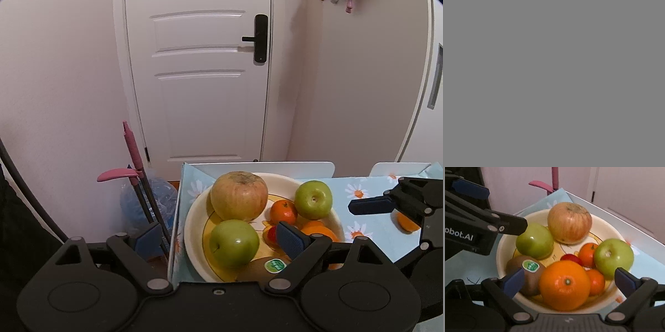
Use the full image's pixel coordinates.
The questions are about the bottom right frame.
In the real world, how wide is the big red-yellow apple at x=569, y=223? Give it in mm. It's about 71 mm across.
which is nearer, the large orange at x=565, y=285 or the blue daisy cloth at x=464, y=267 The large orange is closest.
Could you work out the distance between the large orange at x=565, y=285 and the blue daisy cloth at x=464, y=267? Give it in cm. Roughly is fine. Best guess: 18 cm.
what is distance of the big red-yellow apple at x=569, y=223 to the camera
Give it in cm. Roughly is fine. Depth: 24 cm.
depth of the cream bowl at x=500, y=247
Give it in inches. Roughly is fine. I'd estimate 9 in.
